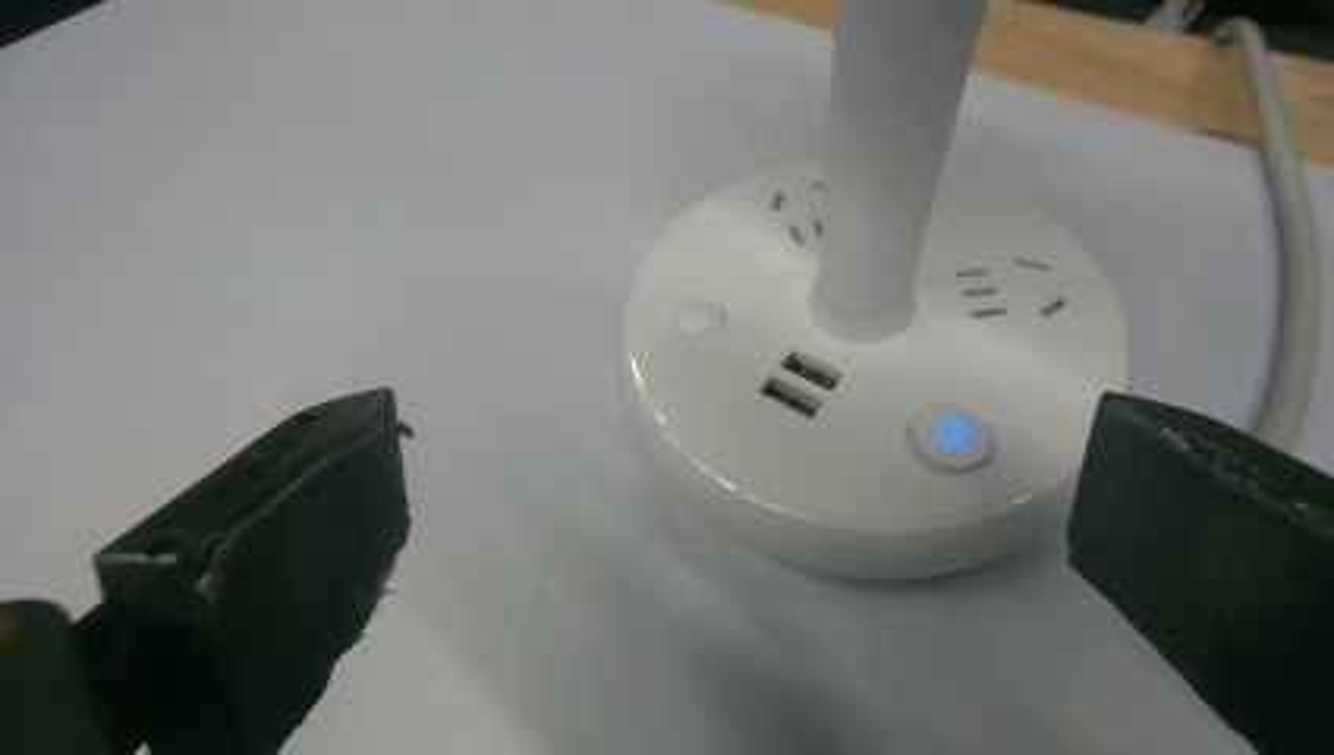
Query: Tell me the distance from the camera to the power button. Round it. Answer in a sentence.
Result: It's roughly 0.14 metres from the lens.
